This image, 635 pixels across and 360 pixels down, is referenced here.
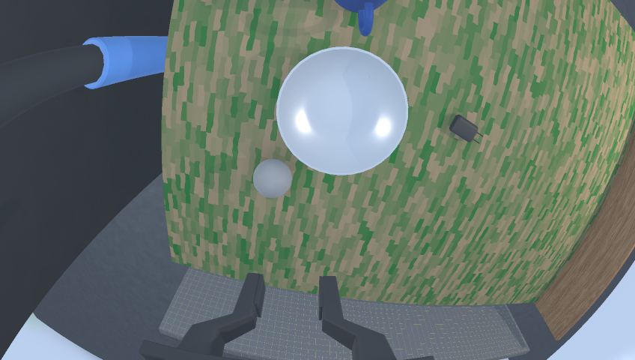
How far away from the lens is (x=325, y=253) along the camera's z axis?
488 mm

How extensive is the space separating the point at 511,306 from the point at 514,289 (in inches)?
70.99

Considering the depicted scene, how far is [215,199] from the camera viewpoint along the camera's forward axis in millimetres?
441

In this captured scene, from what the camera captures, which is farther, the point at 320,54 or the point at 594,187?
the point at 594,187

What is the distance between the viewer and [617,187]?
394mm

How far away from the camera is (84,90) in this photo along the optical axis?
1.269 ft

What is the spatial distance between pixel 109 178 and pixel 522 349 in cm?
129.2

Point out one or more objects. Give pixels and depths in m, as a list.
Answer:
- ball [272, 178]: 0.362 m
- bowl [342, 110]: 0.368 m
- plug [463, 128]: 0.362 m

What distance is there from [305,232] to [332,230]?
0.047 metres

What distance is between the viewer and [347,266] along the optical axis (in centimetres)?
50.2

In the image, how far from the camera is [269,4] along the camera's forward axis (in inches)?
12.08

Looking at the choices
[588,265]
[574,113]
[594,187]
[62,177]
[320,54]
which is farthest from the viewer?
[588,265]

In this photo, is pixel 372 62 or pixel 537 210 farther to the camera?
pixel 537 210

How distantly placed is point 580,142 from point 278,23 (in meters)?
0.620

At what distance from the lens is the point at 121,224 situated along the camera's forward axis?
4.566 ft

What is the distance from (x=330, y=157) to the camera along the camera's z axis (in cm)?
38.0

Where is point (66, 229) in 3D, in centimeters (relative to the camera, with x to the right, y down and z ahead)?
(-53.3, 10.6, 39.2)

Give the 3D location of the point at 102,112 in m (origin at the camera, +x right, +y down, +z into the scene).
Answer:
(-0.486, -0.152, 0.466)
